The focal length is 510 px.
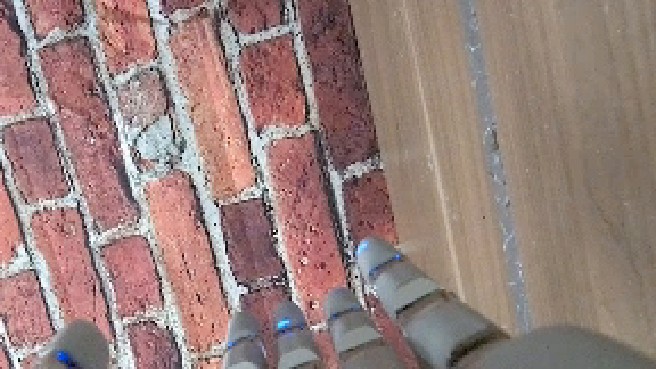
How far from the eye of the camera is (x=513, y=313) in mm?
316

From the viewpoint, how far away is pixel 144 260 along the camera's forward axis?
54.5cm

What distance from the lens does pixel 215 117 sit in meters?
0.549

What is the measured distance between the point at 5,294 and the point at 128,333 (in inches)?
5.94

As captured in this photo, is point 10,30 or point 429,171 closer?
point 429,171

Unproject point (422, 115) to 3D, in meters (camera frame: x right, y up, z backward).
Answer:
(0.064, 0.043, -0.405)

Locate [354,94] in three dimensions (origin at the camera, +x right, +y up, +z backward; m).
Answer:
(0.021, 0.082, -0.567)

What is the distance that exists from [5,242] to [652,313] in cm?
58.0

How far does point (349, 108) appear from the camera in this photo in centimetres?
56.5

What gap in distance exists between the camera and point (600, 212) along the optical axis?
0.220 meters

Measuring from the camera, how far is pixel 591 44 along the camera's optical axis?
0.210 meters

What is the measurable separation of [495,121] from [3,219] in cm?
51.0

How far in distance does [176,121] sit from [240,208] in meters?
0.110

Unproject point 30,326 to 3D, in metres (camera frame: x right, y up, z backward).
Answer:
(-0.351, -0.151, -0.530)

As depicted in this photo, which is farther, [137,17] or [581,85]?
[137,17]

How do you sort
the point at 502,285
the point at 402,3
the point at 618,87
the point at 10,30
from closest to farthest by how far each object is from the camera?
the point at 618,87
the point at 502,285
the point at 402,3
the point at 10,30

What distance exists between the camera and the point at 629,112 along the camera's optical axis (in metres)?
0.196

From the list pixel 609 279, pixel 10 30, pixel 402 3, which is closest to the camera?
pixel 609 279

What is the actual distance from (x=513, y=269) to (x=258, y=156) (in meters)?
0.317

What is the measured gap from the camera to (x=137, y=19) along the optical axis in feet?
1.786

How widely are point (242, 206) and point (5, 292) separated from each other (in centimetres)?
29.5

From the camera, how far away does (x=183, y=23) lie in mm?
548

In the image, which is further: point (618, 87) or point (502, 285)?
point (502, 285)
